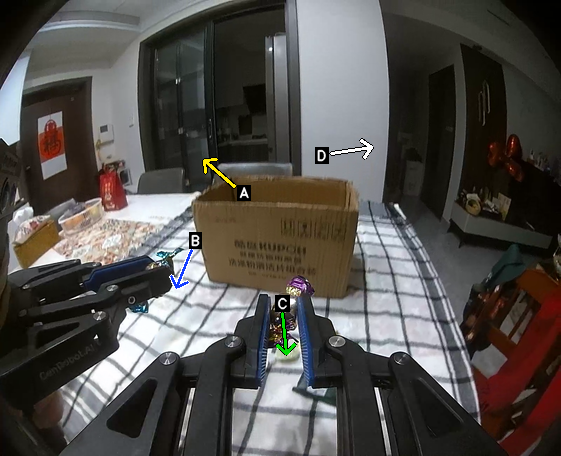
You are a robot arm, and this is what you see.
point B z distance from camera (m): 0.35
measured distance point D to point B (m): 1.38
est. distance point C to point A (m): 1.85
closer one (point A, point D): point D
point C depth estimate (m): 0.23
